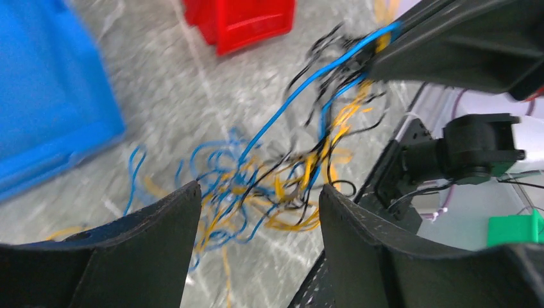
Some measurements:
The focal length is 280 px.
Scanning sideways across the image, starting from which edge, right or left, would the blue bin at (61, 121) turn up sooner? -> left
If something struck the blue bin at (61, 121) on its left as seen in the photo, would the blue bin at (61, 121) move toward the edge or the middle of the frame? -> the middle
